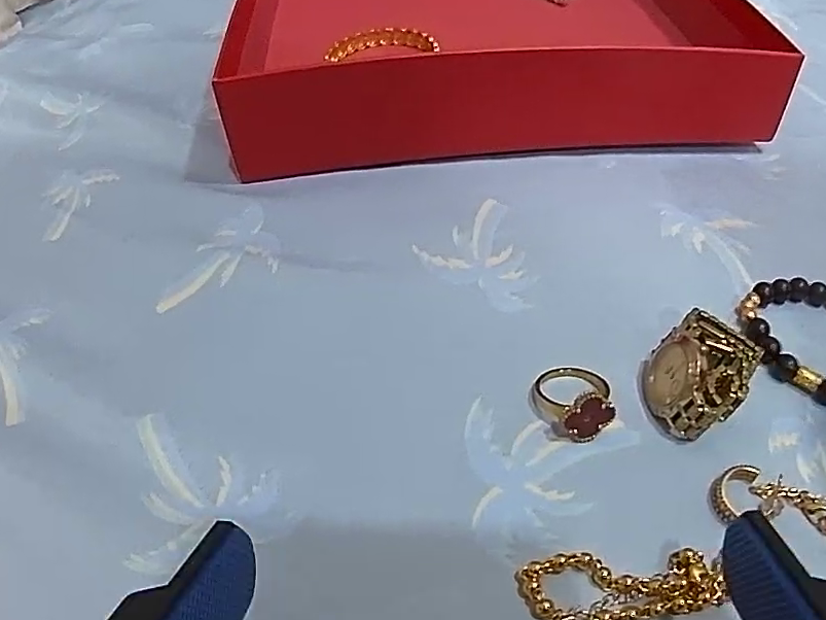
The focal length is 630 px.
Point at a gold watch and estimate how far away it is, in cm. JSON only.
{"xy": [697, 373], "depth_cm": 15.4}
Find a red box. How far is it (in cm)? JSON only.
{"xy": [657, 57], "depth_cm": 22.1}
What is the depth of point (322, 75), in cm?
20.5
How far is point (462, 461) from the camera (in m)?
0.15
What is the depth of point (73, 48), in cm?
30.8
